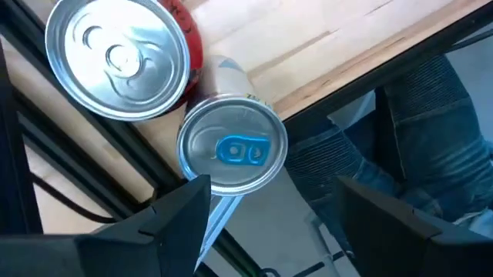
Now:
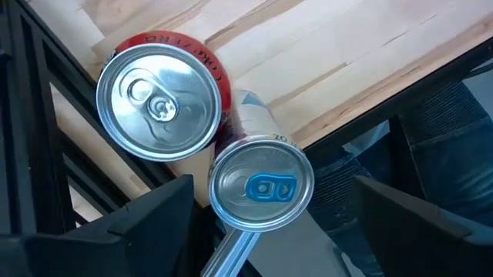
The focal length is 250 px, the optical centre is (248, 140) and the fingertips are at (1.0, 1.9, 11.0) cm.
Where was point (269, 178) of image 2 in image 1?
[240, 140]
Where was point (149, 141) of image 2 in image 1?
[111, 99]
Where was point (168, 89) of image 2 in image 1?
[130, 39]
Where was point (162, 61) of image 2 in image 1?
[121, 6]
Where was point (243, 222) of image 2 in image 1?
[215, 184]
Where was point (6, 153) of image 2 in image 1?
out of view
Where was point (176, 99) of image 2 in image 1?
[140, 51]
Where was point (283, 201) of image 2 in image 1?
[256, 165]
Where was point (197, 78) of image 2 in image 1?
[163, 28]
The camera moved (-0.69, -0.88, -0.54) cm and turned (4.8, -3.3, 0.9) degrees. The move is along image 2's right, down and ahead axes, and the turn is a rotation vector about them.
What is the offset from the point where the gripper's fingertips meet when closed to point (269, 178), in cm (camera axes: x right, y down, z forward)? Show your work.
Match in image 1: (240, 140)
Lens distortion: small
With the camera's turn undone = (240, 140) rotated by (-4.8, 3.3, -0.9) degrees = (255, 161)
Shift in y = 161 − 178 = -17 px
Pixels from centre = 161 − 140 = 21 px
Depth = (focal length × move down − pixels from centre × move ahead) ÷ shift = (250 × (-0.88) − 21 × (-0.54)) ÷ (-17) = (-220 − (-11.34)) ÷ (-17) = -208.66 ÷ (-17) = 12.3 cm
Right of the camera = (x − centre x) × depth ÷ focal length = (269 − 248) × 12.3 ÷ 250 = 1.0 cm
Down from the camera = (y − centre y) × depth ÷ focal length = (178 − 140) × 12.3 ÷ 250 = 1.9 cm
From the fingertips = (right, down, depth) − fingertips = (1.0, 1.9, 12.3) − (1.0, 1.9, 11.0) = (0.0, 0.0, 1.3) cm
Between the fingers? maybe
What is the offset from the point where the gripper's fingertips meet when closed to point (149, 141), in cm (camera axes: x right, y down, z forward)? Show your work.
Match in image 1: (111, 99)
Lens distortion: small
With the camera's turn undone = (111, 99) rotated by (-4.8, 3.3, -0.9) degrees = (130, 123)
Shift in x = 130 − 149 = -19 px
Pixels from centre = 130 − 248 = -118 px
Depth = (focal length × move right − pixels from centre × move ahead) ÷ shift = (250 × (-0.69) − (-118) × (-0.54)) ÷ (-19) = (-172.5 − 63.72) ÷ (-19) = -236.22 ÷ (-19) = 12.4 cm
Right of the camera = (x − centre x) × depth ÷ focal length = (149 − 248) × 12.4 ÷ 250 = -4.9 cm
Down from the camera = (y − centre y) × depth ÷ focal length = (141 − 140) × 12.4 ÷ 250 = 0.0 cm
From the fingertips = (right, down, depth) − fingertips = (-4.9, 0.0, 12.4) − (1.0, 1.9, 11.0) = (-5.9, -1.9, 1.4) cm
Between the fingers? no
